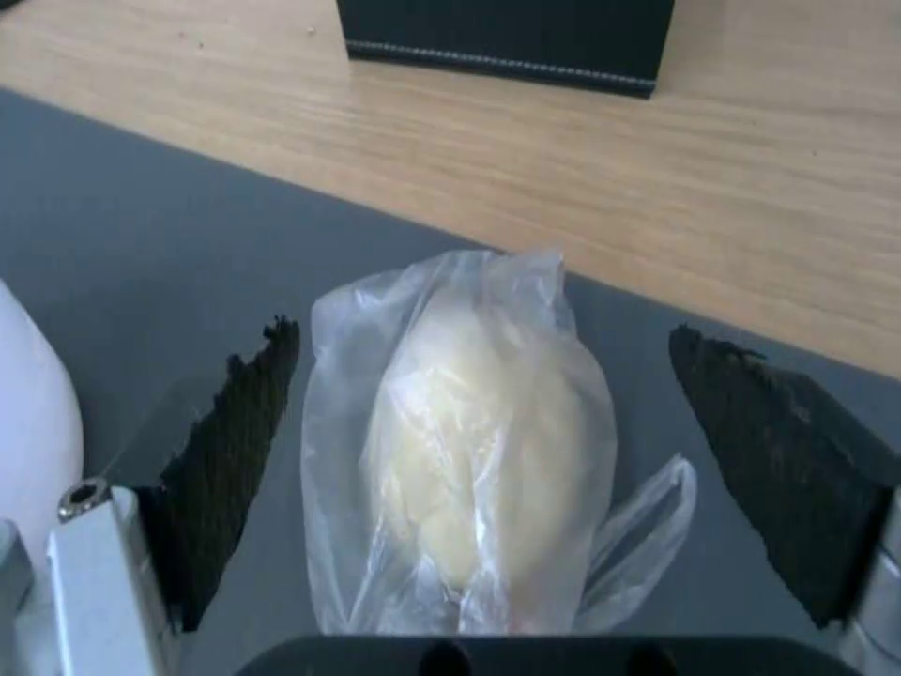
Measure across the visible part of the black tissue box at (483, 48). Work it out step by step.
Actual size: about 19.7 cm
Edge pixels: (347, 48), (662, 48)
Apparent size = 662 - 347 = 315 px
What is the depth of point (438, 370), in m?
0.13
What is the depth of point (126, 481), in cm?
7.5
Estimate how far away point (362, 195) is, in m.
0.25
